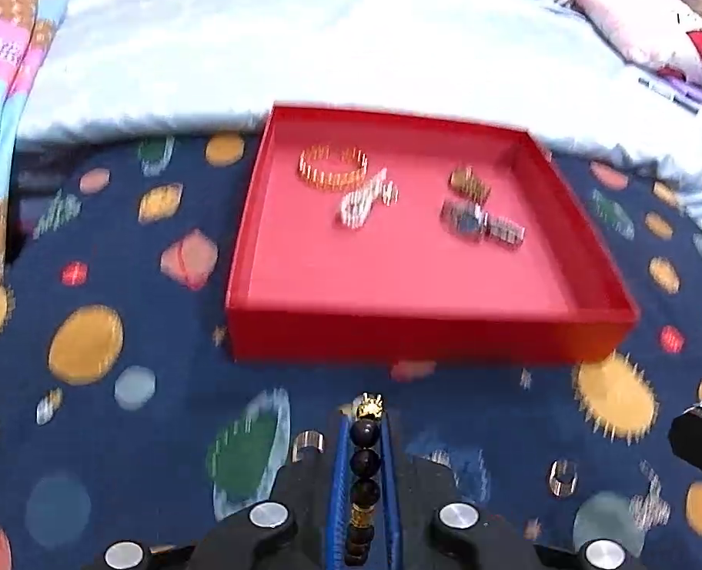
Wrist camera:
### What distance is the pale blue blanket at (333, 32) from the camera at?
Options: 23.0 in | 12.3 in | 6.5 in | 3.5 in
23.0 in

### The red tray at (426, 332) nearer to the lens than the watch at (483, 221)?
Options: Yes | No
Yes

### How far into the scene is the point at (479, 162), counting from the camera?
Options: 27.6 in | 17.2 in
17.2 in

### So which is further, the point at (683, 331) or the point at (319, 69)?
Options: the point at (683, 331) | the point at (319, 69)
the point at (319, 69)

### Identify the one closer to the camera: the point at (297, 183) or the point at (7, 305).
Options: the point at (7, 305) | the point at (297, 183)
the point at (7, 305)

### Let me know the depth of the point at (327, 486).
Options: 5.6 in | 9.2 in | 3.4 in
3.4 in

